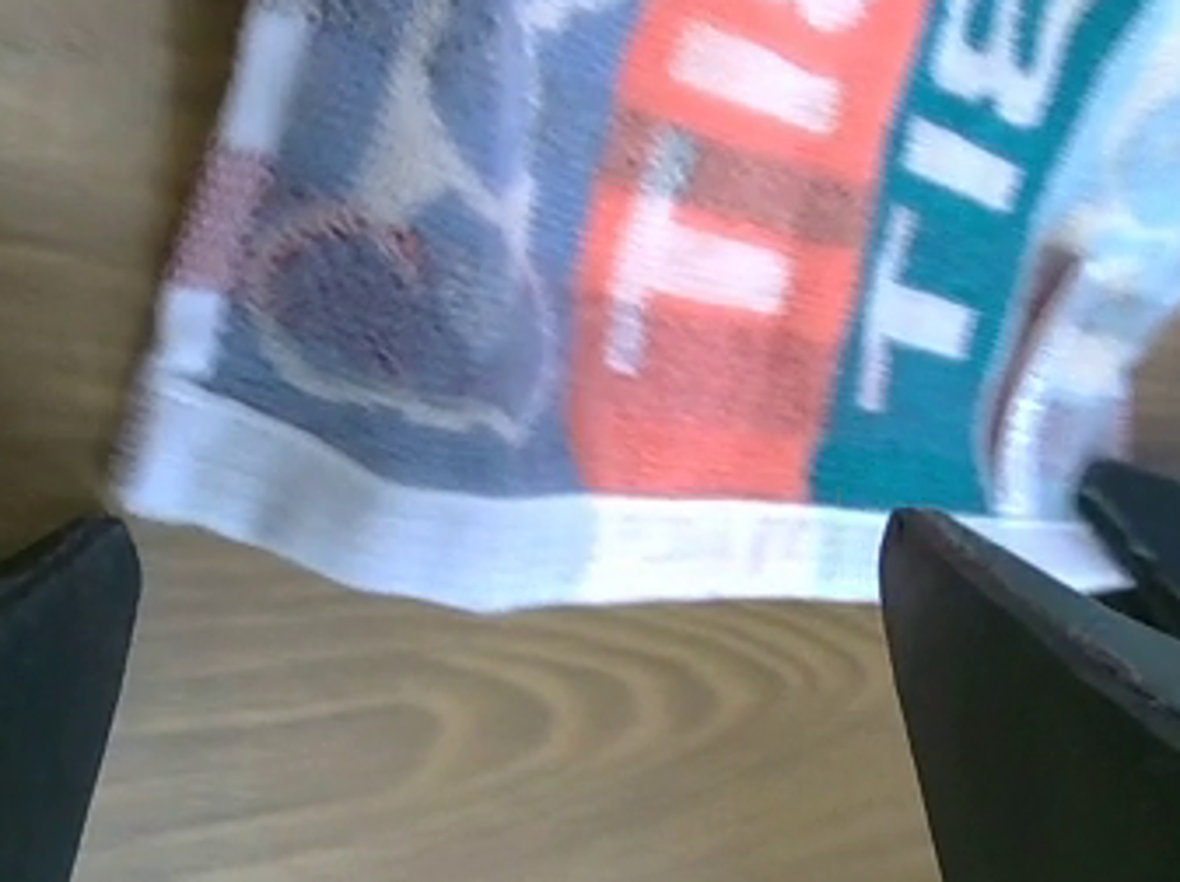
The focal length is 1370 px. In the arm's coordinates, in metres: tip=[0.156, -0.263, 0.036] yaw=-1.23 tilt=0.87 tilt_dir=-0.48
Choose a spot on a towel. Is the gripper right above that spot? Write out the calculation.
Towel: pixel (754, 110)
Where the gripper would land: (348, 457)
Gap right in the picture ~ 0.075 m
Gap up in the picture ~ 0.034 m
Picture right, in the arm's axes = (cos(yaw), sin(yaw)) = (cos(-1.23), sin(-1.23)) = (0.334, -0.942)
Picture up, in the arm's axes = (-sin(yaw), cos(yaw)) = (0.942, 0.334)
Move = gap right * picture right + gap up * picture up = 0.075 * (0.334, -0.942) + 0.034 * (0.942, 0.334) = (0.057, -0.059) m
Goal = tip + move = (0.156, -0.263) + (0.057, -0.059) = (0.213, -0.322) m
Length of the move = sqrt(0.057**2 + (-0.059)**2) = 0.082 m
Lined up (within 0.02 m)? 0.082 >= 0.02, so no
